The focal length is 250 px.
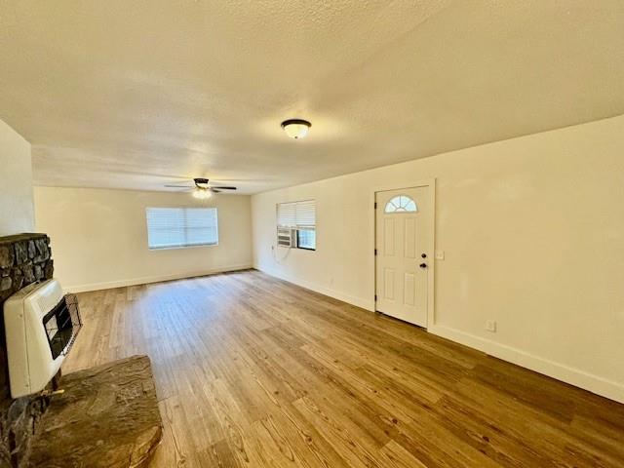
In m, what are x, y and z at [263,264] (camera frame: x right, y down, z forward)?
(-1.44, 0.92, 7.53)

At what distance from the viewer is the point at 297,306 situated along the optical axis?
15.0 feet

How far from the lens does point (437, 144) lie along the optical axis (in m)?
2.88

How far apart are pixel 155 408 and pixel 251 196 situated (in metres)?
6.42

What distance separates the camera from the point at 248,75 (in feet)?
4.75

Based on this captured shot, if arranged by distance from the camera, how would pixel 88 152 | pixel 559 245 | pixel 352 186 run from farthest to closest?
pixel 352 186
pixel 88 152
pixel 559 245

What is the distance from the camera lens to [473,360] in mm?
2799

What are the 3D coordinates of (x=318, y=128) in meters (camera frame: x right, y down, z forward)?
(0.06, -0.96, 2.28)

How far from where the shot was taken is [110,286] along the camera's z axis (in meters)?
6.02

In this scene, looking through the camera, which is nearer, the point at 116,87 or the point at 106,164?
the point at 116,87

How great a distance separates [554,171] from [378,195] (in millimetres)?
2112

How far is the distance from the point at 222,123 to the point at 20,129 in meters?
1.69

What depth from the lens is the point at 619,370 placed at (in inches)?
85.2

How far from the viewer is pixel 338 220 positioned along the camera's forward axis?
16.0ft

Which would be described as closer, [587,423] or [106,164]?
[587,423]

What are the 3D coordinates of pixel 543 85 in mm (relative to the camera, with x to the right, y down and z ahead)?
(1461, -938, 1593)

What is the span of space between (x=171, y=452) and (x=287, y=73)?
258 centimetres

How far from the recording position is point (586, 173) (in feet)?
7.47

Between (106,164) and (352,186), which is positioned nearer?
(106,164)

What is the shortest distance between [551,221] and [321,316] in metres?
3.10

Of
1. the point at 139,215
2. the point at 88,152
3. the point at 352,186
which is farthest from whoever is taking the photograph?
the point at 139,215

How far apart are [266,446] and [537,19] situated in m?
2.81

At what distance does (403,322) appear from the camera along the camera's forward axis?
3.85 meters
